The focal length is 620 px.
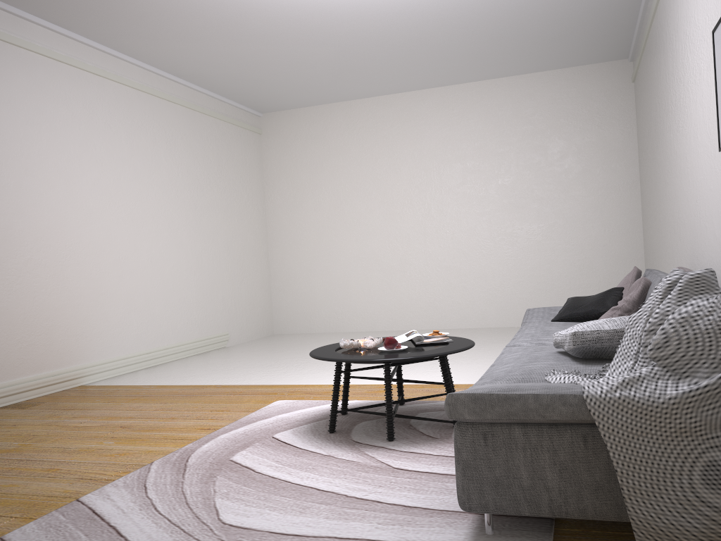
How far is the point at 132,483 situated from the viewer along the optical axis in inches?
109

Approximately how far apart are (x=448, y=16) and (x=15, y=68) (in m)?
3.79

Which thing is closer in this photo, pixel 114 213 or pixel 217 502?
pixel 217 502

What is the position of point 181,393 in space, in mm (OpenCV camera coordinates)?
(-1606, 962, 4909)

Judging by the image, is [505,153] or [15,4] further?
[505,153]

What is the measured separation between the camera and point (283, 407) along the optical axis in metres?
4.12

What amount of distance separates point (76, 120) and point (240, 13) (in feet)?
5.95

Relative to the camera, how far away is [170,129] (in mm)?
7048

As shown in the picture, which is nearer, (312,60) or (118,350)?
(118,350)

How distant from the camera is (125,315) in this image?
244 inches

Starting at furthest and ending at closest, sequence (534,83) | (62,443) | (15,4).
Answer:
(534,83), (15,4), (62,443)

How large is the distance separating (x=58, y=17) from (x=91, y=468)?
13.5ft

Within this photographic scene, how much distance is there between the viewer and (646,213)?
7097 mm

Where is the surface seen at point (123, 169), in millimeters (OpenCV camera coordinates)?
(-2641, -1026, 6289)

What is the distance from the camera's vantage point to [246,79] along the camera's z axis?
740cm

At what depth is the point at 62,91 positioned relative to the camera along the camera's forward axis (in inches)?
220

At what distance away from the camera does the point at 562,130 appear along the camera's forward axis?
7824 mm

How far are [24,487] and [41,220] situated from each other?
310cm

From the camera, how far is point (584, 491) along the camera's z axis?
1882 millimetres

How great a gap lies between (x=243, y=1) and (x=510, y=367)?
13.6ft

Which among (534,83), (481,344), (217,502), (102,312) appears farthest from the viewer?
(534,83)

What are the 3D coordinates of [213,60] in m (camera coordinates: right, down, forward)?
(-1.84, -2.25, 6.67)

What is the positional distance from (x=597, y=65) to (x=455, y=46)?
209cm
